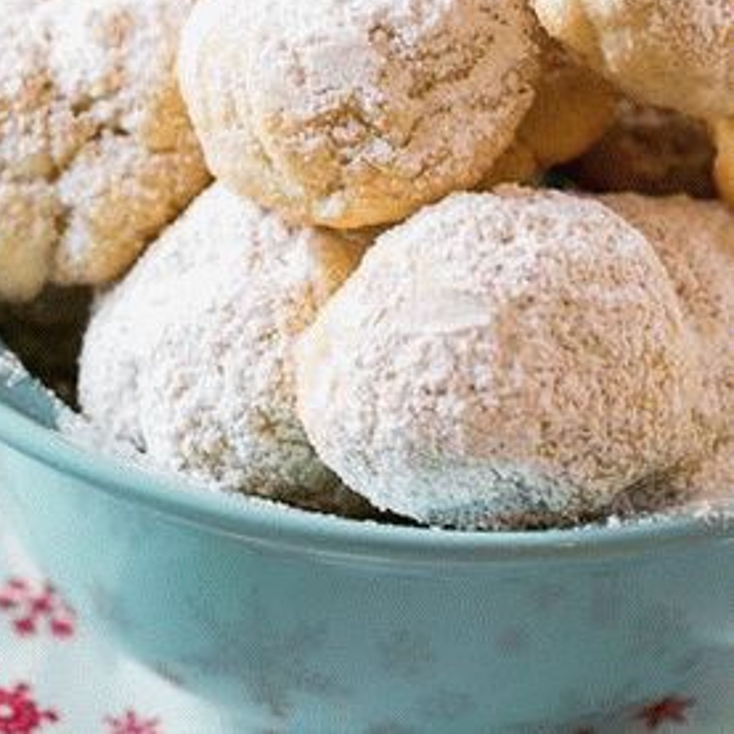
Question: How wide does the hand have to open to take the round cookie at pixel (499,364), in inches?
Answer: Best guess: 1.5in.

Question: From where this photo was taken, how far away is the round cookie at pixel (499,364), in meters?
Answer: The depth is 0.330m.

